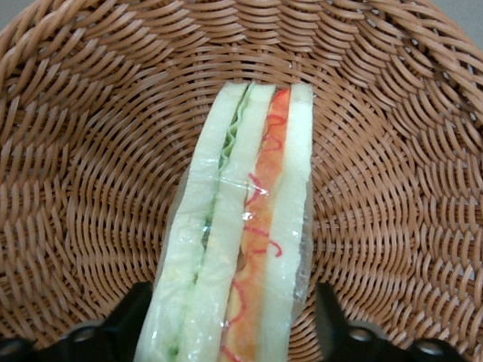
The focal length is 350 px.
Sideways distance, fingertips to the sandwich at (x=246, y=231)?
0.006 m to the right.
